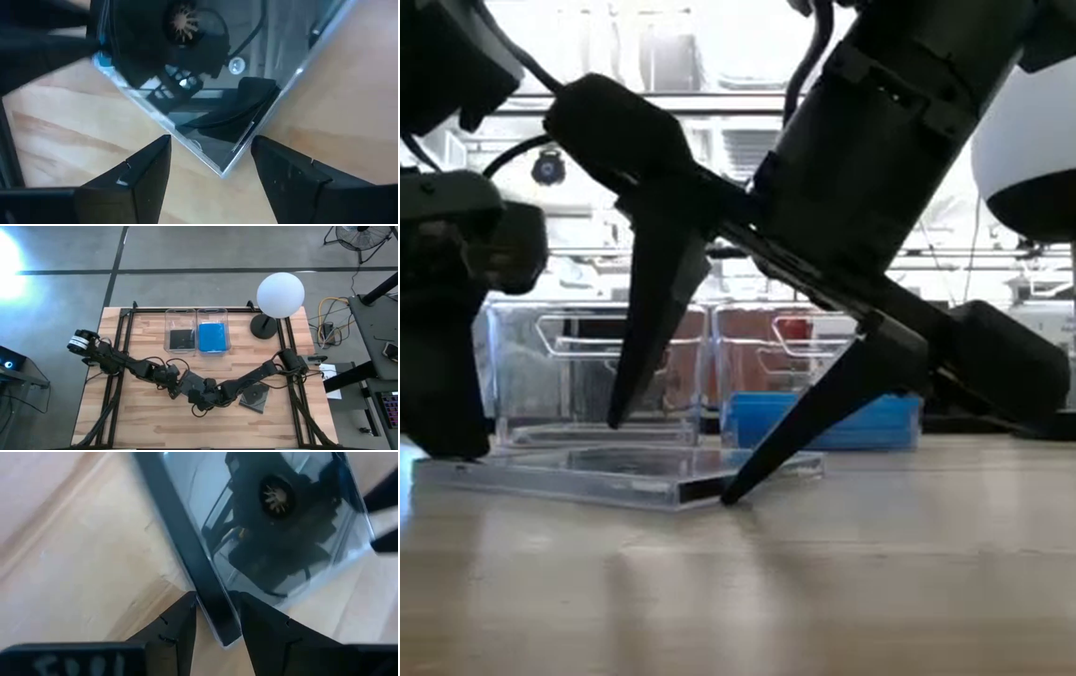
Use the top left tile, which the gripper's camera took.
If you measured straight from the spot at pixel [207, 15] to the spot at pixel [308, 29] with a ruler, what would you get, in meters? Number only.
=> 0.05
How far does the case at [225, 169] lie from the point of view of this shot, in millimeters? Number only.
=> 121
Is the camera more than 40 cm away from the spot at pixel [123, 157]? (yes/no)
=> No
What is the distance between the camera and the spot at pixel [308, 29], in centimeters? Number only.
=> 8
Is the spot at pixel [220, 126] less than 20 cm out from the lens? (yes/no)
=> Yes
